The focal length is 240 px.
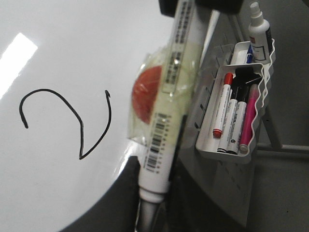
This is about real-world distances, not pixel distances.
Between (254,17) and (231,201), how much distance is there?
383mm

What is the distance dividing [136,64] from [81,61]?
2.45 inches

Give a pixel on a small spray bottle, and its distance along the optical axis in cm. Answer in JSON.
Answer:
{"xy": [258, 26], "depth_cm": 46.5}

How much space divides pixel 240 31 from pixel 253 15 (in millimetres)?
118

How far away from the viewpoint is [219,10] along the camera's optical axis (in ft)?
0.304

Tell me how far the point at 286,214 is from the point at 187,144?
720 mm

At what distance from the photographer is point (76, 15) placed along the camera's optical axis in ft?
0.944

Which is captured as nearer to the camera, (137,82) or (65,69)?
(137,82)

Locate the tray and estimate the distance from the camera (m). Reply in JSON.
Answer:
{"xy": [208, 140], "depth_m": 0.408}

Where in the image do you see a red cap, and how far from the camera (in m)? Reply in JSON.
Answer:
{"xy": [227, 78], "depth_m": 0.469}

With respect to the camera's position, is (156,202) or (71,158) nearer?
(156,202)

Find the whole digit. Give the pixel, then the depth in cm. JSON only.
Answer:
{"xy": [81, 133], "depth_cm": 23.5}

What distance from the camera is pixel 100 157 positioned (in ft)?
0.758

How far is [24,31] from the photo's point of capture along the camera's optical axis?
0.853ft

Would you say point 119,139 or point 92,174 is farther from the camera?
point 119,139

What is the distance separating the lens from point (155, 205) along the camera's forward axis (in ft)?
0.315

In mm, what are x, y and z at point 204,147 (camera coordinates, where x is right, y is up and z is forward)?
(84, -69, 399)

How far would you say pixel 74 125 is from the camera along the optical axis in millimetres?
236

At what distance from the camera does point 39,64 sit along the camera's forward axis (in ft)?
0.821

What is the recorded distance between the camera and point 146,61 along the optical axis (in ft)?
0.381

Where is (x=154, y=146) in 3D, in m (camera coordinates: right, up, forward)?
(0.000, -0.016, 0.094)
